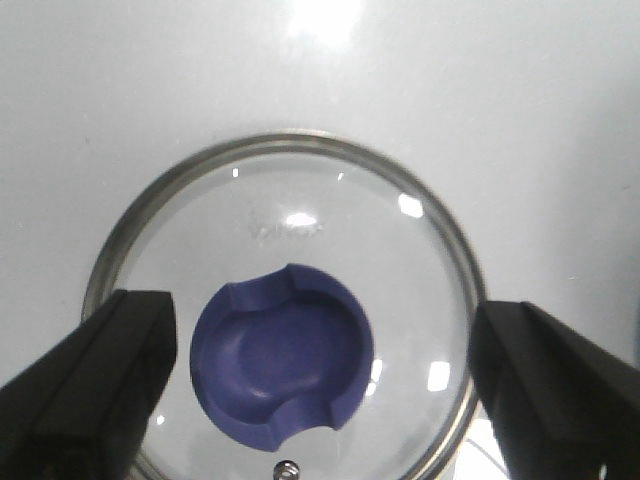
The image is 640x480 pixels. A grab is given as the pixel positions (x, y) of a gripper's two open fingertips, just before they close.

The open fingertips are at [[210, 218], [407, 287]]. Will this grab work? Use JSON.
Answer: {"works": false, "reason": "slips"}

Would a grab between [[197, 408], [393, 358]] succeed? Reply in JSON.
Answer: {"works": true}

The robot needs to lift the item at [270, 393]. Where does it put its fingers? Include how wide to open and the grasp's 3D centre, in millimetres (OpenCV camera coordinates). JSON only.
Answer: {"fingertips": [[182, 311], [390, 365]], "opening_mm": 83, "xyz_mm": [-13, 47, 190]}

